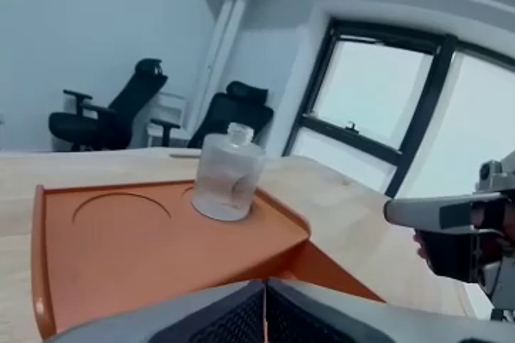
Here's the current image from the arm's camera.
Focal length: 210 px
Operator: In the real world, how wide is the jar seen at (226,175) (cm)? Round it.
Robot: 6 cm
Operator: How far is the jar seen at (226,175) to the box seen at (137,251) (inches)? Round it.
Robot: 4 in
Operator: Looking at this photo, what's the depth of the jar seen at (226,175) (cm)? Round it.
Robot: 19 cm
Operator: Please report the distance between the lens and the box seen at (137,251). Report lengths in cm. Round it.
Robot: 14 cm
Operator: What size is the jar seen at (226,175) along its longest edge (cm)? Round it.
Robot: 9 cm
